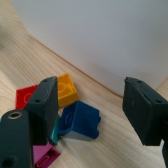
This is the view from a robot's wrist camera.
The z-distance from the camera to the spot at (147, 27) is 9cm.
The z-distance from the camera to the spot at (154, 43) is 10cm.
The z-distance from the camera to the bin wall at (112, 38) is 12cm.
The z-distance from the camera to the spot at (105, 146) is 16cm.
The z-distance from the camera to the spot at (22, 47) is 27cm.
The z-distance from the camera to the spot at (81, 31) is 14cm.
